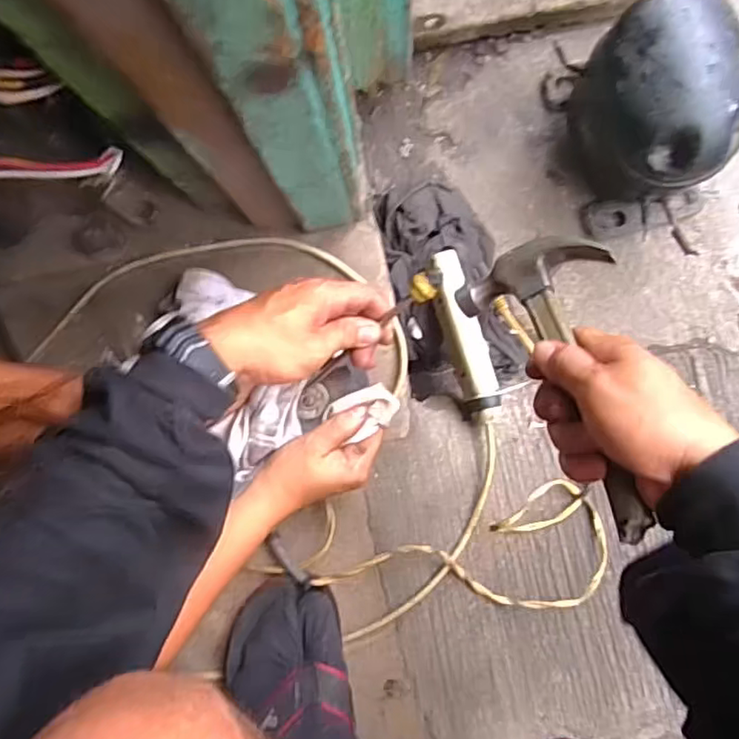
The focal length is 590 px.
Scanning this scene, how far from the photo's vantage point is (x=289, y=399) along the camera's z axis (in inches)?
19.41

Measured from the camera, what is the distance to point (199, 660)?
23.06 inches

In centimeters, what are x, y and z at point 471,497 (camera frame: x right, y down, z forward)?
(10.4, 12.9, 60.1)

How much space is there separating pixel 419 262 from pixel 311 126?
12.25 inches

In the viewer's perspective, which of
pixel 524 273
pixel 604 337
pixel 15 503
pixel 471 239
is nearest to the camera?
pixel 15 503

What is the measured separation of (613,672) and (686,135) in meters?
0.538

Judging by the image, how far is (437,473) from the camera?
0.596 m

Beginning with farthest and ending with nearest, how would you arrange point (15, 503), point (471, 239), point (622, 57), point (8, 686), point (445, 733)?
point (471, 239)
point (445, 733)
point (622, 57)
point (15, 503)
point (8, 686)

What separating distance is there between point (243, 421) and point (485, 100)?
473mm

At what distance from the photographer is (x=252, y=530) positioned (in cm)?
48.0

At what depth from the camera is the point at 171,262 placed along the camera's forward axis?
0.603m

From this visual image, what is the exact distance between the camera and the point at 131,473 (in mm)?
351

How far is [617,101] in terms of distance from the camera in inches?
21.10

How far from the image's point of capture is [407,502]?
0.583 meters

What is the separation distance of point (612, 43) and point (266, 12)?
0.427 metres

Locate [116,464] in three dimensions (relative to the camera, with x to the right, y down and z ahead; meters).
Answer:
(-0.143, 0.053, 0.348)

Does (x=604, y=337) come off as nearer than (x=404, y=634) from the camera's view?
Yes

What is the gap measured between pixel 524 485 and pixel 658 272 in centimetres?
30.1

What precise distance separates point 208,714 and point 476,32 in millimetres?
689

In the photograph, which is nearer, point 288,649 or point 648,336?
point 288,649

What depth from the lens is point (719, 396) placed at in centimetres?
65.1

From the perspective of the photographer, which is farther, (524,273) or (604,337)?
(524,273)

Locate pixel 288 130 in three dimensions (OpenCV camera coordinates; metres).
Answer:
(-0.047, -0.141, 0.346)
